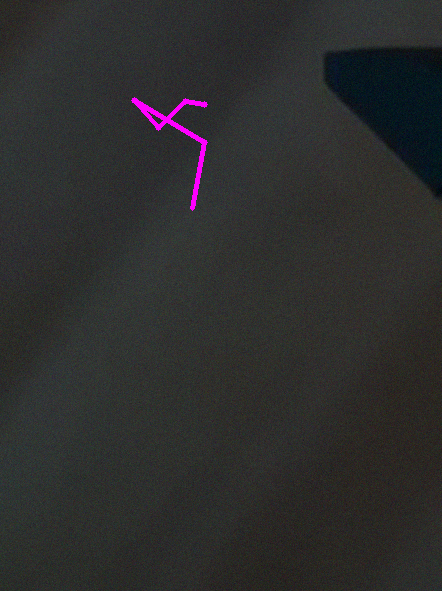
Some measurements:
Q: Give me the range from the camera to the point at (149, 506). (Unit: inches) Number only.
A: 8.7
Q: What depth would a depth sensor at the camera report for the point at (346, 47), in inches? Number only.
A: 7.5
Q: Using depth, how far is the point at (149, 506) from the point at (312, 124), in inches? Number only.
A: 3.6
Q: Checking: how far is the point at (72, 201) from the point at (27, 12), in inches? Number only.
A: 1.6
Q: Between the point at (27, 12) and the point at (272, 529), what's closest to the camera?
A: point at (27, 12)
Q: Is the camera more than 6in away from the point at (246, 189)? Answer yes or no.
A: Yes
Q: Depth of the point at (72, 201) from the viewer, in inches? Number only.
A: 7.7
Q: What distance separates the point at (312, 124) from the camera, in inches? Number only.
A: 7.7
